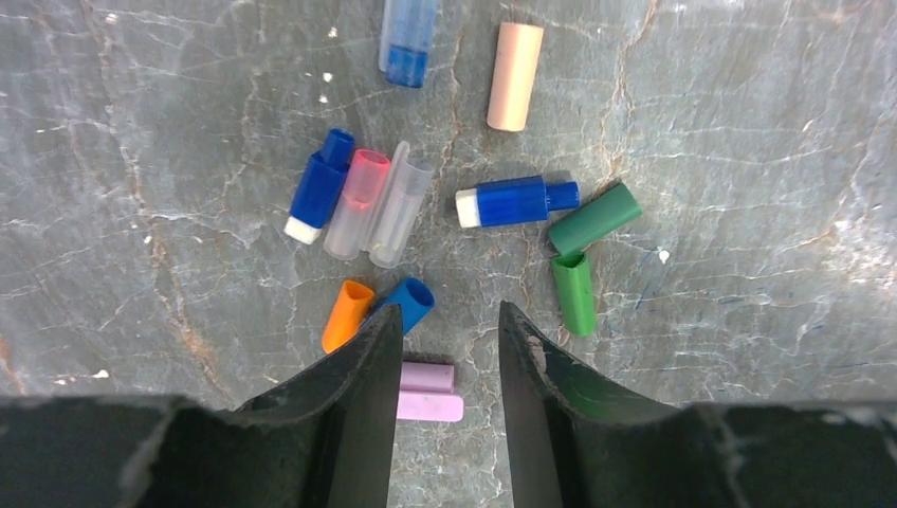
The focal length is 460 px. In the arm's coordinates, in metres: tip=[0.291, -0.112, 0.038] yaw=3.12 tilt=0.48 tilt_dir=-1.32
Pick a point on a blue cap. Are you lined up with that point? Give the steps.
Blue cap: at (413, 295)
Going straight down, the gripper lands at: (460, 272)
Offset right in the image ≈ -0.017 m
Offset up in the image ≈ -0.007 m
Image right, in the arm's axes = (cos(yaw), sin(yaw)) = (cos(3.12), sin(3.12)) = (-1.000, 0.022)
Image up, in the arm's axes = (-sin(yaw), cos(yaw)) = (-0.022, -1.000)
Move = offset right × image right + offset up × image up = -0.017 × (-1.000, 0.022) + (-0.007) × (-0.022, -1.000) = (0.017, 0.007) m
Target = tip + move = (0.291, -0.112) + (0.017, 0.007) = (0.308, -0.105) m
Length of the move = √(0.017² + 0.007²) = 0.018 m
Lined up (within 0.02 m)? 0.018 < 0.02, so yes
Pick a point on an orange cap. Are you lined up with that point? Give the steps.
Orange cap: at (357, 295)
Going straight down, the gripper lands at: (460, 272)
Offset right in the image ≈ -0.040 m
Offset up in the image ≈ -0.010 m
Image right, in the arm's axes = (cos(yaw), sin(yaw)) = (cos(3.12), sin(3.12)) = (-1.000, 0.022)
Image up, in the arm's axes = (-sin(yaw), cos(yaw)) = (-0.022, -1.000)
Move = offset right × image right + offset up × image up = -0.040 × (-1.000, 0.022) + (-0.010) × (-0.022, -1.000) = (0.040, 0.009) m
Target = tip + move = (0.291, -0.112) + (0.040, 0.009) = (0.331, -0.103) m
Length of the move = √(0.040² + 0.009²) = 0.041 m
Lined up (within 0.02 m)? 0.041 ≥ 0.02, so no
